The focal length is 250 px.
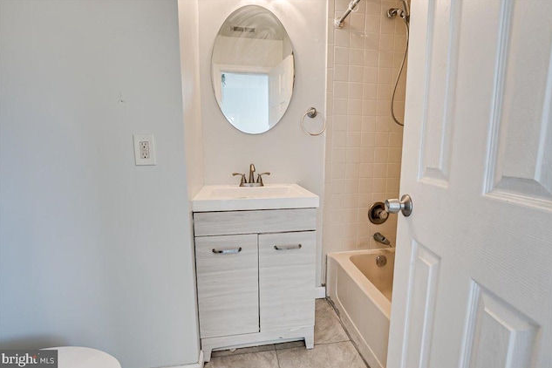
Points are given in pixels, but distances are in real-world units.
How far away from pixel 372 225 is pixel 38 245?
193 centimetres

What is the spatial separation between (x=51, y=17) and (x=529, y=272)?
5.13 ft

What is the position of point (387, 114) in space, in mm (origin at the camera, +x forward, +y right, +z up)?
(1793, 802, 498)

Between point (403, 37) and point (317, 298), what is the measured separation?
6.50 ft

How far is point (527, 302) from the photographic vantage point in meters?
0.43

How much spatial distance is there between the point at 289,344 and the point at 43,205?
1.39m

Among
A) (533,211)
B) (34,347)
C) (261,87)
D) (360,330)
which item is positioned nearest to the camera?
(533,211)

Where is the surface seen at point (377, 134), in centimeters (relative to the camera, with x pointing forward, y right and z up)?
(181, 73, 36)

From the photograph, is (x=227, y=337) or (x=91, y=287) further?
(x=227, y=337)

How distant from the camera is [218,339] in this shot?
1312 mm

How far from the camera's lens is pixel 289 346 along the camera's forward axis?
1.44 metres

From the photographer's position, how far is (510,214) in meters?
0.46

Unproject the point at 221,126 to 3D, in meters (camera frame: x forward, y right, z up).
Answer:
(1.65, -0.36, 0.38)

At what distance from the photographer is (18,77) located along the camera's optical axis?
3.10ft

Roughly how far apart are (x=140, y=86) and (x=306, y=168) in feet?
3.66

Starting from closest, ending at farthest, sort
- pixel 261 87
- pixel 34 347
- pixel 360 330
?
pixel 34 347 → pixel 360 330 → pixel 261 87

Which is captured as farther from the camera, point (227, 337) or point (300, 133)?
point (300, 133)

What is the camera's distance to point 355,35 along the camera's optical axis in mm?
1679

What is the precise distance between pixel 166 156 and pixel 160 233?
0.34 meters

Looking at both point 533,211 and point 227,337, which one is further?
point 227,337

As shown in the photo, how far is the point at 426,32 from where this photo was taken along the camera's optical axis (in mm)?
678

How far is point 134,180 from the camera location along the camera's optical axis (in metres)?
1.05

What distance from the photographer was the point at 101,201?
3.42 ft
